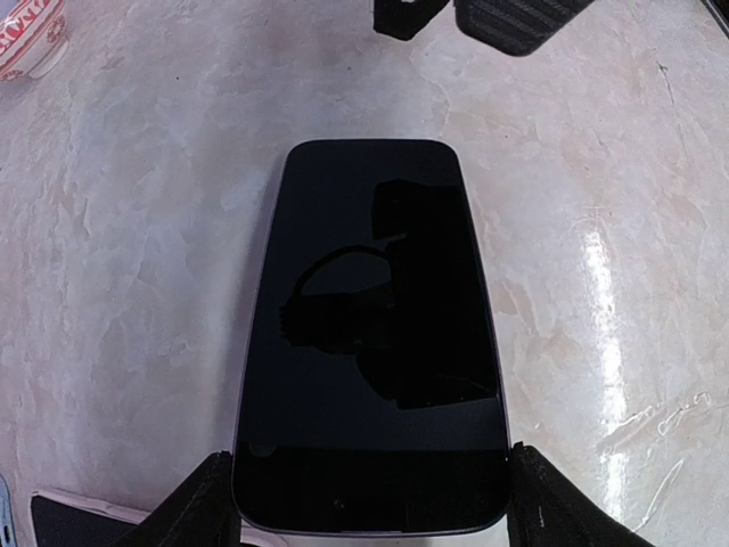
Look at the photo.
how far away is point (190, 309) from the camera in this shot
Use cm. 16.5 centimetres
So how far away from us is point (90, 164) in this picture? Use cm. 20.3 centimetres
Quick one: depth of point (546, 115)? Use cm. 17.0 centimetres
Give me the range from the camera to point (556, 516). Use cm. 6.5 centimetres
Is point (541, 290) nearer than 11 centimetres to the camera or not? no
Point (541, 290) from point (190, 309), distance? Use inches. 5.8 inches
